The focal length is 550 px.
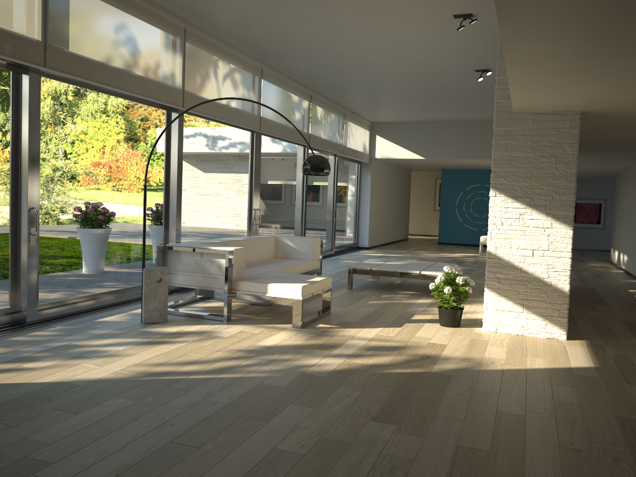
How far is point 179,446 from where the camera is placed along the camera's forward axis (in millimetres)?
2450

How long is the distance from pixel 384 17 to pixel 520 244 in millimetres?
2736

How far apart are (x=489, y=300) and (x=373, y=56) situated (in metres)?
3.81

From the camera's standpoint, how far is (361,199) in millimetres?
13350

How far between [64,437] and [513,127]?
412cm

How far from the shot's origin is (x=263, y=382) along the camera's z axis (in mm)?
3352

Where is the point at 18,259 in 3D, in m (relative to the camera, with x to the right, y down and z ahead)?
(-2.44, 0.23, 4.50)

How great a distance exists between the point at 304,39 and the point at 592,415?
5.18 metres

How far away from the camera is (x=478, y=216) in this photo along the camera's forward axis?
51.5 ft

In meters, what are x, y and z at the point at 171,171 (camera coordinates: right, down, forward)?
(-1.64, -0.67, 6.17)

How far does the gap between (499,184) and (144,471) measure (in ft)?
12.4

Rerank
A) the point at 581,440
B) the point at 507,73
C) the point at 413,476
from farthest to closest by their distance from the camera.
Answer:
the point at 507,73 → the point at 581,440 → the point at 413,476

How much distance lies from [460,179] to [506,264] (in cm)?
1135

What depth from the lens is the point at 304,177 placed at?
31.6 ft

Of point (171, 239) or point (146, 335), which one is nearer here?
point (146, 335)

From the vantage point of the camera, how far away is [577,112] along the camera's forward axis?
15.2 feet

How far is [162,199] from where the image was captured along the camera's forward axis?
241 inches

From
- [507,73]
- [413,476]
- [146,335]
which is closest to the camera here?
[413,476]

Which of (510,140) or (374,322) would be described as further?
(374,322)

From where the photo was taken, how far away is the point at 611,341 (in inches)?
187

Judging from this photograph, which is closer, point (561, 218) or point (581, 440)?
point (581, 440)

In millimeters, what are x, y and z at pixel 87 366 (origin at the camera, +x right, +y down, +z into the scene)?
(-1478, 865, 3537)

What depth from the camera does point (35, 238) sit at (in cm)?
452
